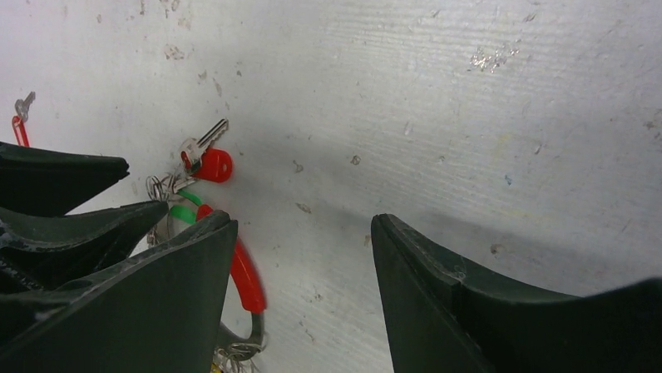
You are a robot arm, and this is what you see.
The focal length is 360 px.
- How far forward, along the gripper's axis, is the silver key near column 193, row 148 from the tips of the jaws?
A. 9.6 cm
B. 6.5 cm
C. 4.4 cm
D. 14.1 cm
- A. 9.6 cm
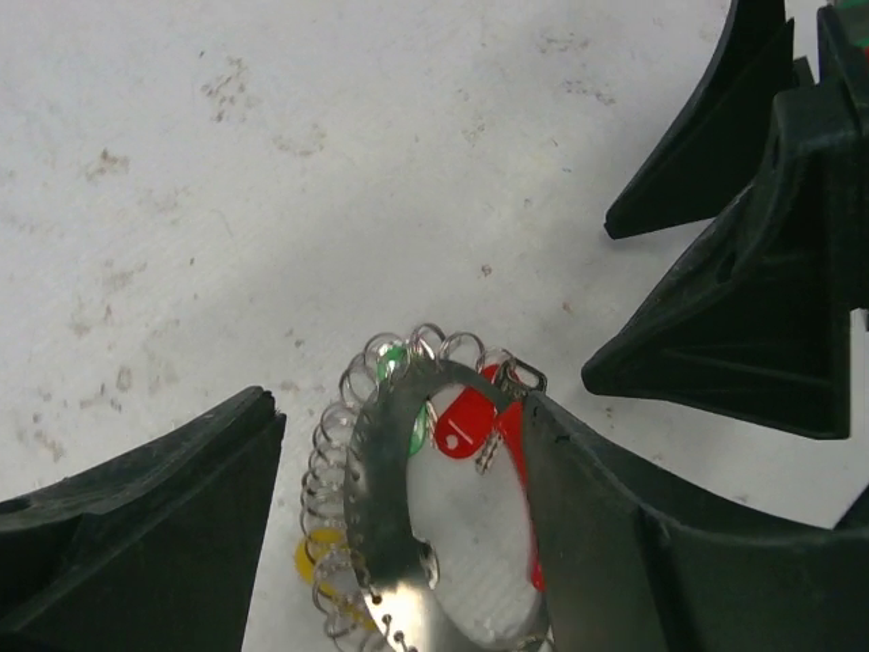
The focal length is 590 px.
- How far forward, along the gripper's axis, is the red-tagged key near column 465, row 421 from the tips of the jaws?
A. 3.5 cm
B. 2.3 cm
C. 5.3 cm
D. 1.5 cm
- C. 5.3 cm
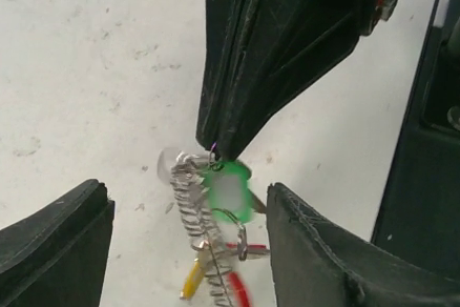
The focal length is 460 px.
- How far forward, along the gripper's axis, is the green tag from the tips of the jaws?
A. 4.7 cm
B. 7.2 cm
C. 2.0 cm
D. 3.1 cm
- D. 3.1 cm
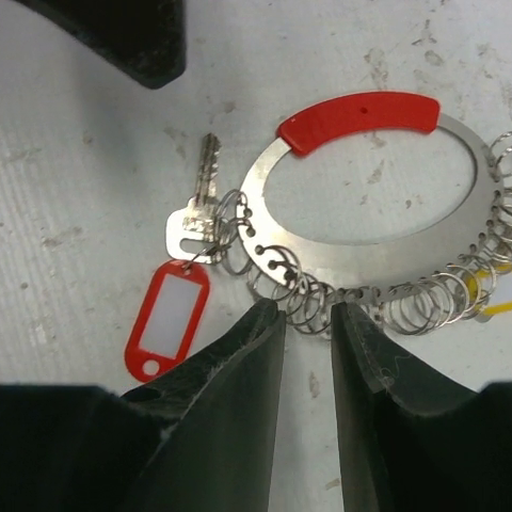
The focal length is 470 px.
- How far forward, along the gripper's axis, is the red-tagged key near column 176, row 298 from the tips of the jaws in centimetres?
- 2.1 cm
